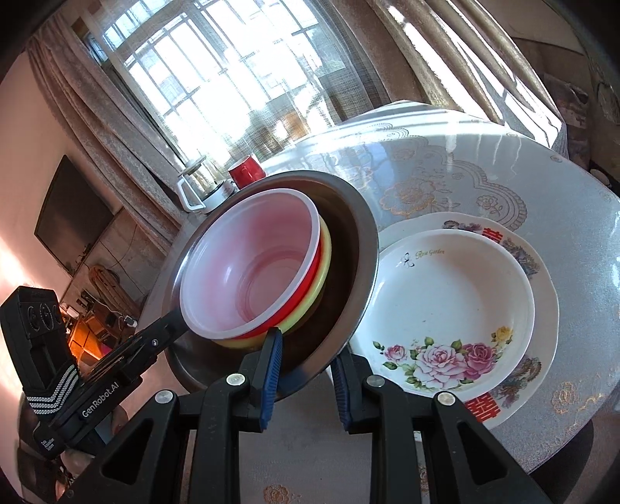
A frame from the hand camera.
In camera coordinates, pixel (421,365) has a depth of 15.0 cm.
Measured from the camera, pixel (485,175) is 25.5 cm away.
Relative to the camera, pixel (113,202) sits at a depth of 108.3 cm.
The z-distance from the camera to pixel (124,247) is 131.2 cm.
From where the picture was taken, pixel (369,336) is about 17.9 cm away.
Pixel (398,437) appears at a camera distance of 4.8 cm.
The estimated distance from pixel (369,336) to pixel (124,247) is 175.1 cm.
